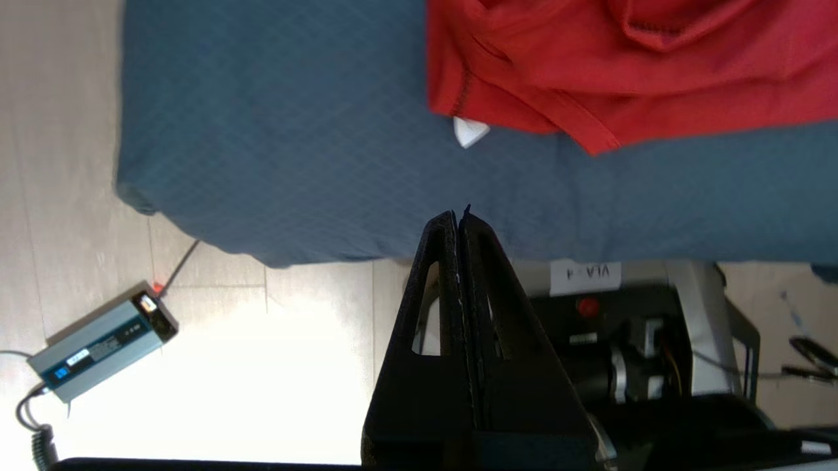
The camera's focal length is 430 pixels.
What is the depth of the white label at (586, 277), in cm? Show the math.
Actual span ≈ 9.9 cm
Edges: (550, 277), (620, 277)
Span in the image = 620 − 550 = 70 px
Distance from the camera = focal length × actual span ÷ span in the image = 430 × 9.9 ÷ 70 = 60.8 cm
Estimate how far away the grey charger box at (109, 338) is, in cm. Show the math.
Actual span ≈ 27.8 cm
Edges: (42, 380), (164, 306)
Span in the image = √((164 − 42)² + (380 − 306)²) = 143 px
Distance from the camera = focal length × actual span ÷ span in the image = 430 × 27.8 ÷ 143 = 83.6 cm
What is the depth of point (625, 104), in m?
0.20
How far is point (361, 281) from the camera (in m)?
0.81
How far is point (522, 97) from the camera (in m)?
0.20
